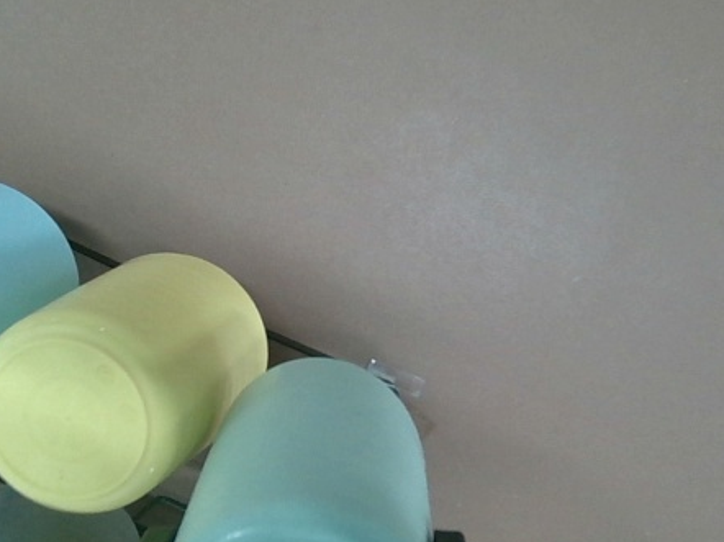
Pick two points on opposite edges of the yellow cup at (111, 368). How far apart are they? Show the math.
True size ≈ 5.7 cm
Edge pixels: (64, 297), (177, 466)
Apparent size = √((177 - 64)² + (466 - 297)²) = 203 px
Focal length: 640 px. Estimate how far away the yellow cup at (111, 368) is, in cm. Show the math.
Distance from the camera = focal length · true size / apparent size = 640 · 5.7 / 203 = 18.0 cm
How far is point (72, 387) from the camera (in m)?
0.166
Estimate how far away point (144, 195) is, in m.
0.317
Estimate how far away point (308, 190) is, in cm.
31.7
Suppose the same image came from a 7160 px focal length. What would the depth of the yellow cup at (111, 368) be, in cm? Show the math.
Distance from the camera = focal length · true size / apparent size = 7160 · 5.7 / 203 = 201.0 cm
